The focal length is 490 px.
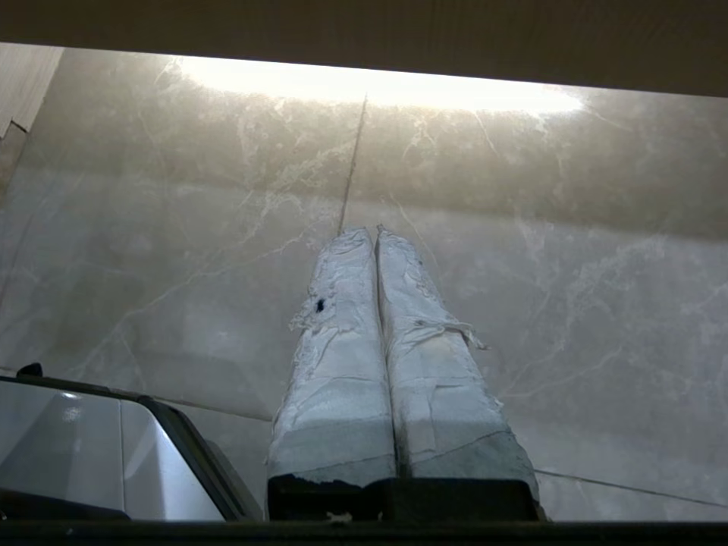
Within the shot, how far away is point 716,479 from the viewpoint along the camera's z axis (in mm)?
579

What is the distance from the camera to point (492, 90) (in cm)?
77.3

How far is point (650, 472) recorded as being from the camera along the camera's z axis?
580 millimetres

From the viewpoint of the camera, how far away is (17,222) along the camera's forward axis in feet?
2.34

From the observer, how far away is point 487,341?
637 mm

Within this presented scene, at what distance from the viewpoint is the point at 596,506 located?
568 mm
